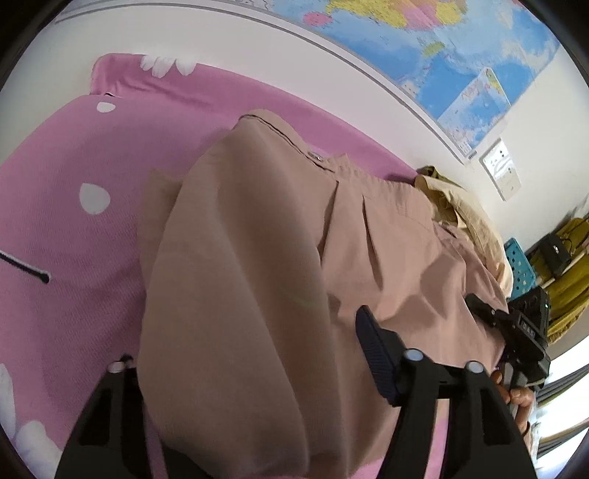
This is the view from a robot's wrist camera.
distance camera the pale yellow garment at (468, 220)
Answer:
31.5cm
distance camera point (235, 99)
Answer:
25.7cm
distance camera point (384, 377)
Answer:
6.9cm
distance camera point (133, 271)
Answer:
9.8cm
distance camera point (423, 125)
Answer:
31.0cm
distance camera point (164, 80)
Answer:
20.8cm
